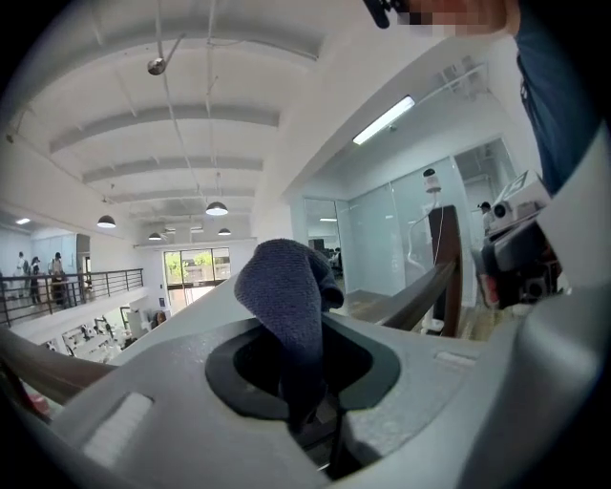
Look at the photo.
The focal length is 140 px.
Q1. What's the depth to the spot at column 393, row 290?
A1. 8.8 feet.

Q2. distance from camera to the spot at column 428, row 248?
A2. 6.8 feet.

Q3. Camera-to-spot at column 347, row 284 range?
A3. 11.3 feet.

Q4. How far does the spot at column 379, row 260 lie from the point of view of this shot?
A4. 9.8 feet.

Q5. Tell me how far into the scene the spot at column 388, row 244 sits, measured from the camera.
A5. 9.2 feet.

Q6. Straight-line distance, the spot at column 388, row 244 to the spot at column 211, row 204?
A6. 13.1 feet.

